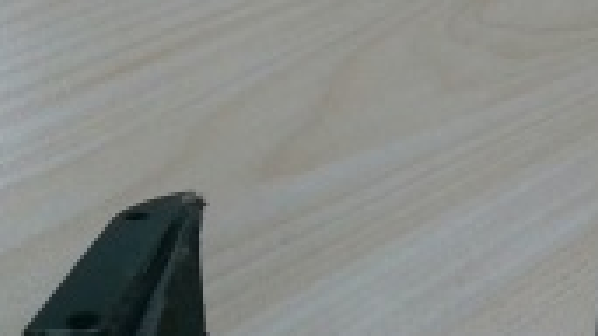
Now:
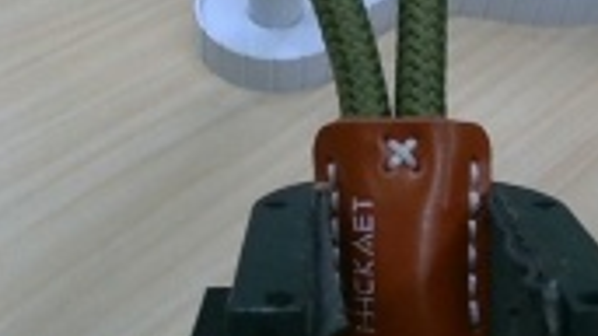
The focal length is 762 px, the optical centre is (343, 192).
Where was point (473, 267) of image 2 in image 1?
moved
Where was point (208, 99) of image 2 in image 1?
out of view
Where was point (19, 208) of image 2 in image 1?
out of view
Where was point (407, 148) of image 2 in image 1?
moved
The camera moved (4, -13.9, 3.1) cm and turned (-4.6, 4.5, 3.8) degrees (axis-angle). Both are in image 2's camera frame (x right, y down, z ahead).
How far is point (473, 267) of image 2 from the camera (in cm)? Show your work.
In image 1: it moved, so can't triangulate
Depth by eye ~ 9.3 cm
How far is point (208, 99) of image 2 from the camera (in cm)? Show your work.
In image 1: out of view, so can't triangulate
Depth by eye ~ 26.3 cm
